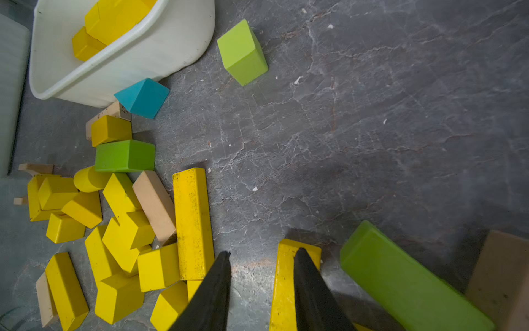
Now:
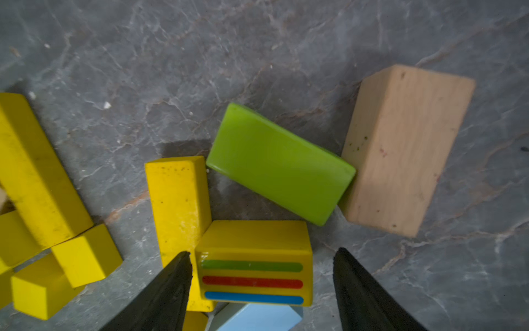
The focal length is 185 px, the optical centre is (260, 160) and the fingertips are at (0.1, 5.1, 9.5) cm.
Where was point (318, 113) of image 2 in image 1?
[438, 245]
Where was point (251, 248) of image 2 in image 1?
out of view
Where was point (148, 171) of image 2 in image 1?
[280, 250]
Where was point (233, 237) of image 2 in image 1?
out of view
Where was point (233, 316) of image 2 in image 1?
out of view
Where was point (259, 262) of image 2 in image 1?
out of view
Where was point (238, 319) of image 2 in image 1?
out of view
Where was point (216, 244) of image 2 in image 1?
out of view
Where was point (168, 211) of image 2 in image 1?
[287, 288]
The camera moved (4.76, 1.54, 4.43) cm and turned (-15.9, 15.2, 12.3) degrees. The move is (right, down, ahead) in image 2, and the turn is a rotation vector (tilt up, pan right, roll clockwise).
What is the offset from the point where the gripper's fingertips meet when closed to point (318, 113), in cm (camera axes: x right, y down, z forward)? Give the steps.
Match in image 1: (438, 245)
Lens distortion: small
Without the rotation = (438, 245) rotated by (15.9, -15.2, -12.3) degrees = (361, 154)
Disparity in x = 361 − 318 = 43 px
Pixels from centre = 361 − 260 = 101 px
Depth = (focal length × move right − pixels from centre × move ahead) / disparity = (185 × 4.76 − 101 × 4.43) / 43 = (880.6 − 447.43) / 43 = 433.17 / 43 = 10.1 cm
Right of the camera ≈ 3.2 cm
Down from the camera ≈ -2.4 cm
From the fingertips = (right, down, depth) − fingertips = (3.2, -2.4, 10.1) − (0.1, 5.1, 9.5) = (3.1, -7.5, 0.6) cm
If I closed now, would that point be between the fingertips? no
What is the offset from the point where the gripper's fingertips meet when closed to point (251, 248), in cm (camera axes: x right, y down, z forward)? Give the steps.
Match in image 1: out of view, so can't triangulate
Depth ≈ 8.6 cm
Right of the camera ≈ -0.4 cm
Down from the camera ≈ 3.8 cm
From the fingertips = (right, down, depth) − fingertips = (-0.4, 3.8, 8.6) − (0.1, 5.1, 9.5) = (-0.5, -1.3, -0.9) cm
If I closed now, would that point be between the fingertips? maybe
